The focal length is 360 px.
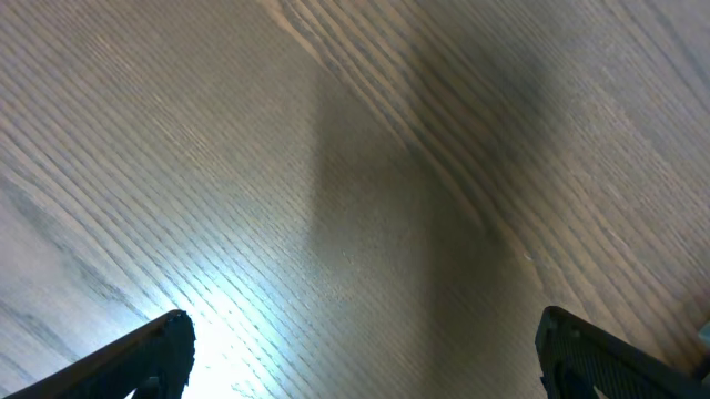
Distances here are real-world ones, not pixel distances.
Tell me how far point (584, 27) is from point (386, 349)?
27.7cm

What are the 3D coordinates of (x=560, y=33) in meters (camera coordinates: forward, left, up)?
(0.267, -0.152, 0.125)

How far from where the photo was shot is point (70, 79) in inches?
8.61

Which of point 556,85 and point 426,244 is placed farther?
point 556,85

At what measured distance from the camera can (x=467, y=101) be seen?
25.3cm

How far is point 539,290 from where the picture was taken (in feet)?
0.829

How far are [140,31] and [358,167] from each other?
0.163m

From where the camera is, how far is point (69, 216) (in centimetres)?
21.5

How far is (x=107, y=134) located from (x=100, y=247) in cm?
6.9

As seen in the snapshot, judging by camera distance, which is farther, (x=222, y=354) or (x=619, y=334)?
(x=619, y=334)

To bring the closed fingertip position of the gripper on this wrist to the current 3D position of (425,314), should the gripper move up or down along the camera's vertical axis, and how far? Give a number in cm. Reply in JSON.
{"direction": "down", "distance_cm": 4.2}

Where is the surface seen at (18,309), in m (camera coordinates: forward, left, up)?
(0.208, 0.198, -0.064)

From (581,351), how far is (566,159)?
0.221 m

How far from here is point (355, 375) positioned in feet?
0.761

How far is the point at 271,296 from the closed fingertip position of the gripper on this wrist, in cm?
14.5

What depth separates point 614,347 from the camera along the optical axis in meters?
0.069

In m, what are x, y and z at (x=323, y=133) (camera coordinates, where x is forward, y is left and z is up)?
(0.238, 0.022, 0.044)

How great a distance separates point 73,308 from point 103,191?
7.2cm

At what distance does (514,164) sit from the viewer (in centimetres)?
25.5

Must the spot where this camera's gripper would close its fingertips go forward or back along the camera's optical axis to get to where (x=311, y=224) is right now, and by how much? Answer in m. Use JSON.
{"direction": "forward", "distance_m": 0.138}

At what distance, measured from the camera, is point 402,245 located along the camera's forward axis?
241 millimetres

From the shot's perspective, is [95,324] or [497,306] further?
[497,306]

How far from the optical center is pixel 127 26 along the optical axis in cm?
22.5

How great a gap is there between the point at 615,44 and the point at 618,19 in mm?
21

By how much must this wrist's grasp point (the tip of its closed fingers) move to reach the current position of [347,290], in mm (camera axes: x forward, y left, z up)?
(139, 5, -25)
